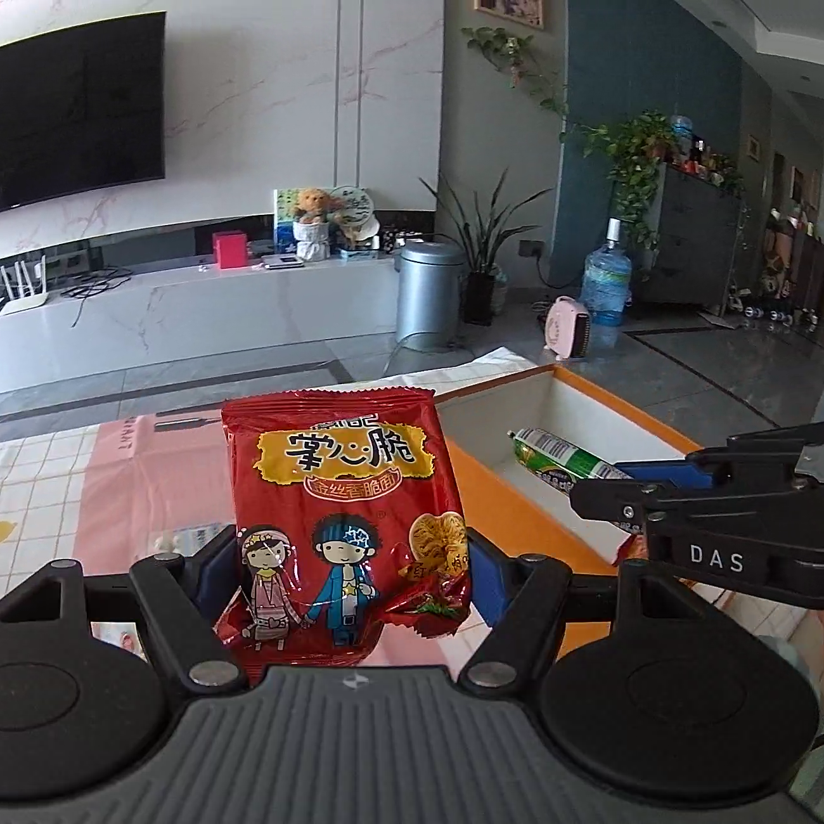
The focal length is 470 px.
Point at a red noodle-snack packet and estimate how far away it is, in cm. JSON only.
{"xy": [346, 507], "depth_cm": 12.5}
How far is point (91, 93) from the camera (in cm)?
116.5
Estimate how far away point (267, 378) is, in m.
1.595
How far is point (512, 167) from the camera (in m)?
1.985
